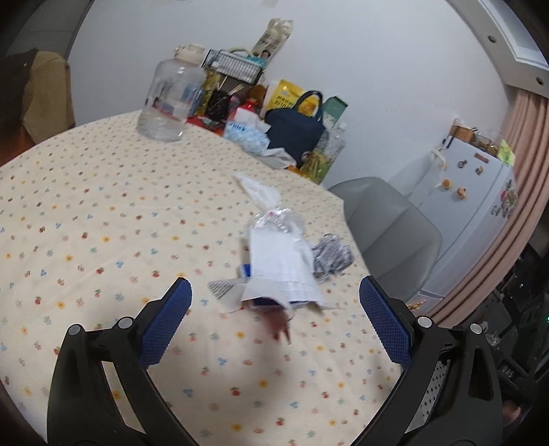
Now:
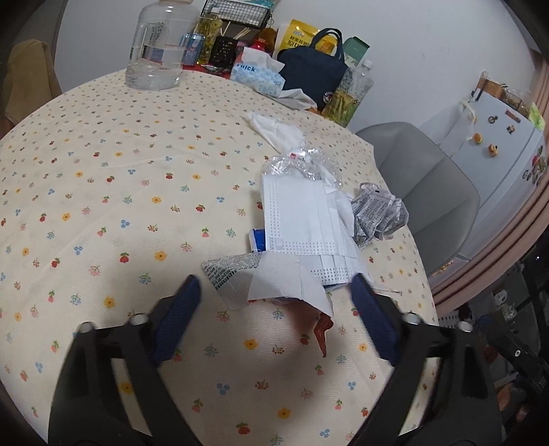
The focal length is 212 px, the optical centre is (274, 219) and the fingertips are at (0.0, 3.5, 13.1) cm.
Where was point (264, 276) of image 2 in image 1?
[251, 291]
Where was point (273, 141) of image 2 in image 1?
[257, 200]
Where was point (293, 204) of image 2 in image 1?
[270, 248]
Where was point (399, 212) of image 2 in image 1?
[347, 254]
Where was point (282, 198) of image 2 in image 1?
[262, 244]
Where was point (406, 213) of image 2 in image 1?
[354, 256]
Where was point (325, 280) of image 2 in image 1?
[290, 297]
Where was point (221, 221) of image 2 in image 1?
[220, 257]
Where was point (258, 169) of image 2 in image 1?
[245, 222]
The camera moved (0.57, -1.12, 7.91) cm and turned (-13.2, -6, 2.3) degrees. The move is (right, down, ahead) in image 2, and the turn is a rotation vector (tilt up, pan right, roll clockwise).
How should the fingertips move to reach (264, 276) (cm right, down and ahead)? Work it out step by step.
In image 1: (251, 291)
Lens distortion: small
With the camera's turn undone = (251, 291) rotated by (13.2, 6, -2.3) degrees = (276, 240)
Disparity in y = 240 - 276 = -36 px
Pixels from centre = 240 - 219 = 21 px
Depth = (focal length * move down - pixels from centre * move ahead) / disparity = (212 * (-1.12) - 21 * 7.91) / (-36) = (-237.44 - 166.11) / (-36) = -403.55 / (-36) = 11.2 cm
Right of the camera = (x - centre x) * depth / focal length = (264 - 274) * 11.2 / 212 = -0.5 cm
Down from the camera = (y - centre y) * depth / focal length = (276 - 219) * 11.2 / 212 = 3.0 cm
From the fingertips = (right, down, depth) - fingertips = (-0.5, 3.0, 11.2) - (0.0, 3.5, 13.1) = (-0.5, -0.5, -1.9) cm
Would closing now pinch that exact spot? yes
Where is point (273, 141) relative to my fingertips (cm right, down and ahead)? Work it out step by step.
In image 1: (257, 200)
Lens distortion: small
With the camera's turn undone = (257, 200) rotated by (13.2, 6, -2.3) degrees = (277, 149)
Disparity in y = 149 - 141 = 8 px, too small to triangulate
Estimated depth ≈ 27.3 cm
Right of the camera ≈ -0.2 cm
Down from the camera ≈ -10.6 cm
From the fingertips = (right, down, depth) - fingertips = (-0.2, -10.6, 27.3) - (0.0, 3.5, 13.1) = (-0.2, -14.1, 14.2) cm
Would closing now pinch that exact spot? no
